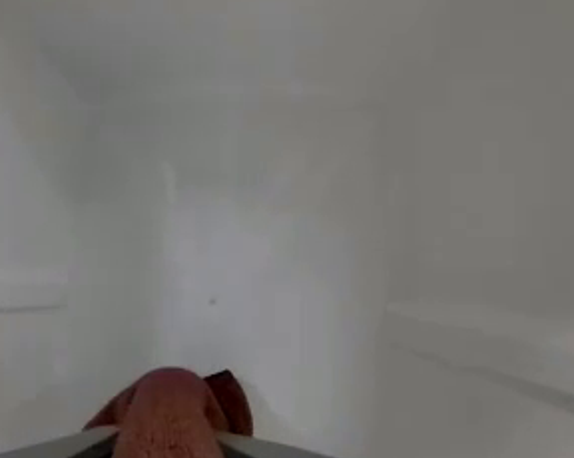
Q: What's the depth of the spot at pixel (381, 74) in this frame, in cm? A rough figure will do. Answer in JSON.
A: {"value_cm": 17}
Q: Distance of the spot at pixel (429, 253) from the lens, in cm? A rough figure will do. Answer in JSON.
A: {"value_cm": 18}
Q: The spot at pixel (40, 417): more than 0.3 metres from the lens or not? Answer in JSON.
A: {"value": false}
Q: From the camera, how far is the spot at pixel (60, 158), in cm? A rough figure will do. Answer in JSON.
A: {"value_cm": 15}
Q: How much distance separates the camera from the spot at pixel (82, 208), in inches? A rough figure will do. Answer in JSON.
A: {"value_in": 6}
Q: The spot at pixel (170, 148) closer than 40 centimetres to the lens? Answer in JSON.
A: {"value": true}
